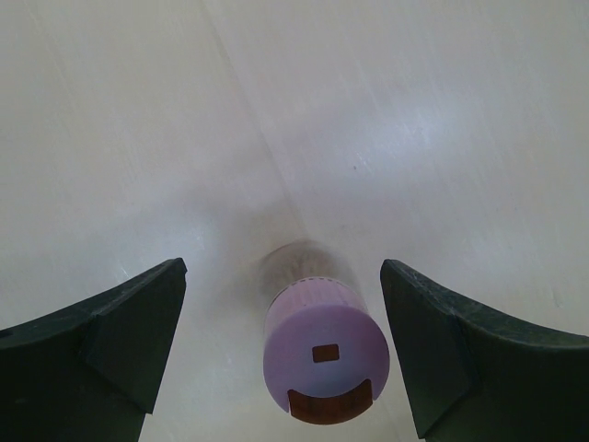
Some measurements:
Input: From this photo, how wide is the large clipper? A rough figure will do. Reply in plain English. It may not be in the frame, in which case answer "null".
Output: null
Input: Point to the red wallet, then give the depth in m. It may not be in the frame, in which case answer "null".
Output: null
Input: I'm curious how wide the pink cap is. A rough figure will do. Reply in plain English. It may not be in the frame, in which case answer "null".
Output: The breadth of the pink cap is about 0.04m.
